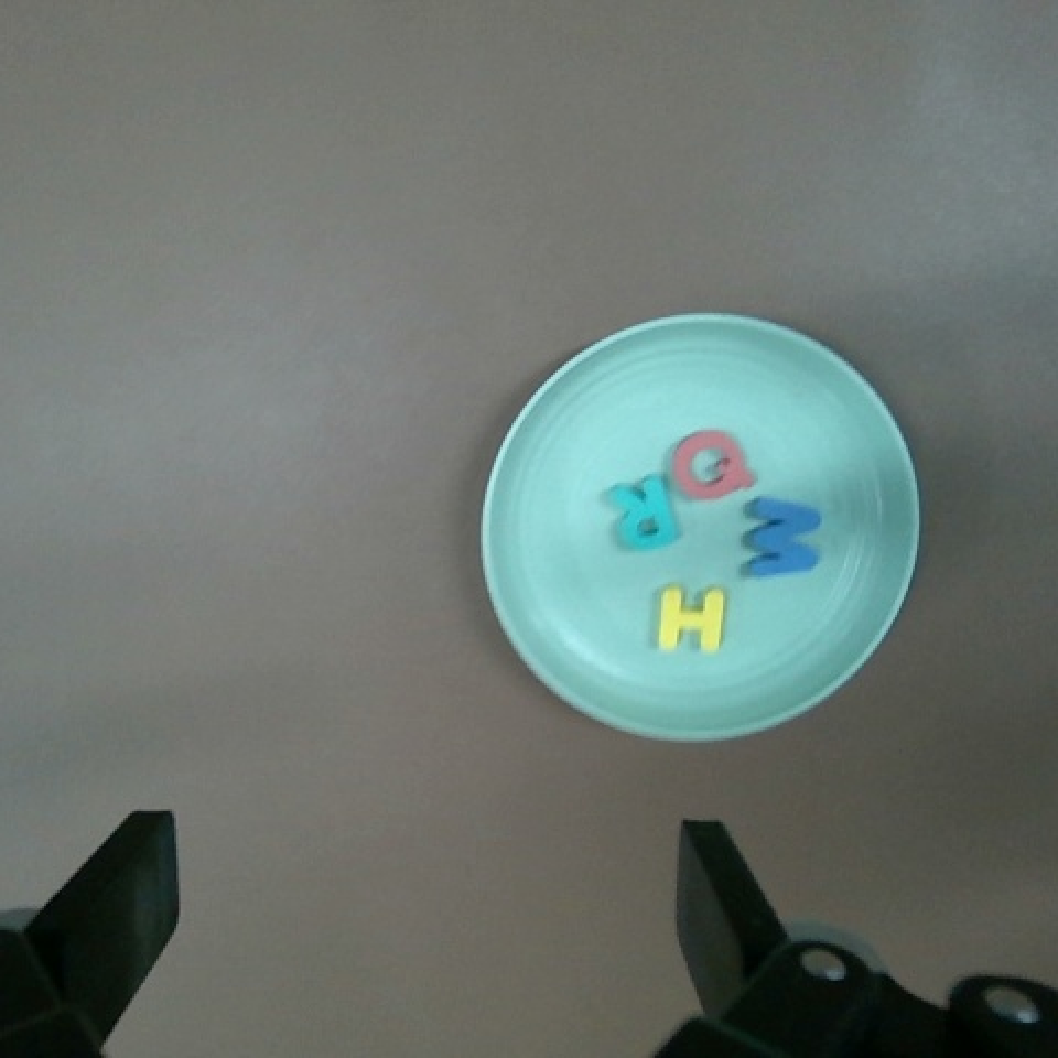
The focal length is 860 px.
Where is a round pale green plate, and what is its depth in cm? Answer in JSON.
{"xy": [576, 594], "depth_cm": 42.9}
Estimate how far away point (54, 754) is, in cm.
47.2
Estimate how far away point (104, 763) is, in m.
0.471
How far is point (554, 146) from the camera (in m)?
0.395
